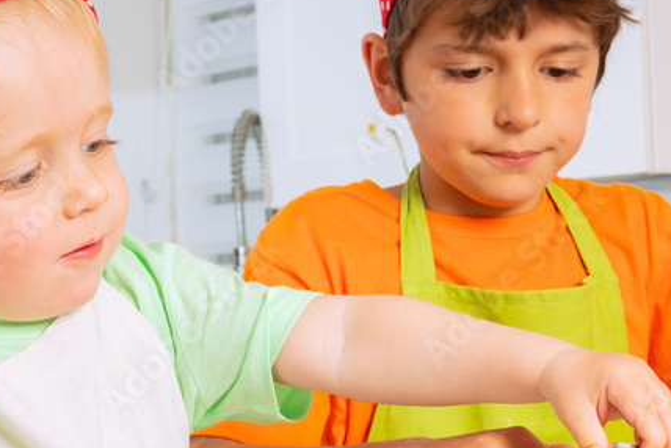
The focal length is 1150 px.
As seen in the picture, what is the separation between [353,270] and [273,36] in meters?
1.66

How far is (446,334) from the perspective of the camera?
2.74 ft

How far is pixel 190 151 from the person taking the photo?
11.7 ft

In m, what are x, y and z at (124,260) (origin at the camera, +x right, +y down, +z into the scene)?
(-0.18, 0.03, 1.01)

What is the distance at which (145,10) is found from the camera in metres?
3.58

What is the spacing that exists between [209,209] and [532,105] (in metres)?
2.44

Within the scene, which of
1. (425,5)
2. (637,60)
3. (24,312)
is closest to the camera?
(24,312)

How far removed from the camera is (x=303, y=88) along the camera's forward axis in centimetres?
282

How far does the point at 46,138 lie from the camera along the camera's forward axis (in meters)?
0.78

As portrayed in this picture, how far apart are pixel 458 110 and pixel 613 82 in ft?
3.97

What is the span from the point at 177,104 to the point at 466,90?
2.50 m

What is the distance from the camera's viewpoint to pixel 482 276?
1.33 m

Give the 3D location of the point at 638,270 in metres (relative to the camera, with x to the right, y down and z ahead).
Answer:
(0.36, 0.06, 1.37)

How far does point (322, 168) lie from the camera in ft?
9.09

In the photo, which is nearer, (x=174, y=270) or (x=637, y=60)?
(x=174, y=270)

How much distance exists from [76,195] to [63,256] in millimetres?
51

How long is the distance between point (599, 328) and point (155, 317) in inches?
21.5

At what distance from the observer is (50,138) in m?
0.79

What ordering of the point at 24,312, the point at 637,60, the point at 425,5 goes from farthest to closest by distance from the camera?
the point at 637,60 > the point at 425,5 > the point at 24,312

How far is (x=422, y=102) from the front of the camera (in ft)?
4.02

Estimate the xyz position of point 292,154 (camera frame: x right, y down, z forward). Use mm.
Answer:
(-106, -169, 2856)

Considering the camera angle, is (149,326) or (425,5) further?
(425,5)

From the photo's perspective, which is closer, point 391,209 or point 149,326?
point 149,326
